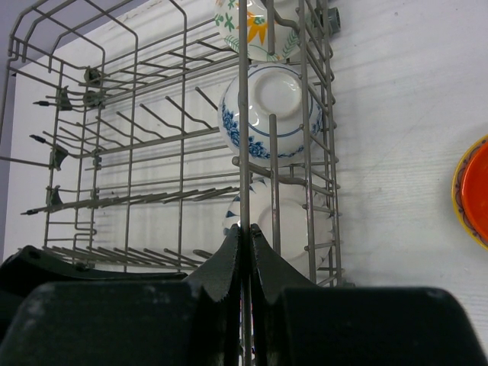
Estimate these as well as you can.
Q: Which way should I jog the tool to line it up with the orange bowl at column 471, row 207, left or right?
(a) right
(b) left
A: (a)
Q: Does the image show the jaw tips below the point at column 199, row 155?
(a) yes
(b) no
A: (a)
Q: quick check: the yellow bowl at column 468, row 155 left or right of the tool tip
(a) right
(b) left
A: (a)
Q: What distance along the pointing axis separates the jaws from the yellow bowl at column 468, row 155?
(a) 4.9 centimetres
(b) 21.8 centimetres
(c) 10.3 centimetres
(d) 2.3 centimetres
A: (c)
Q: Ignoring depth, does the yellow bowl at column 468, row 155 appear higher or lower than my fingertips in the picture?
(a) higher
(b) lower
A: (a)
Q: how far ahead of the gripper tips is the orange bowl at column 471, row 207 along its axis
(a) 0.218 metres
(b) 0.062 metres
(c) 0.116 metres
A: (b)
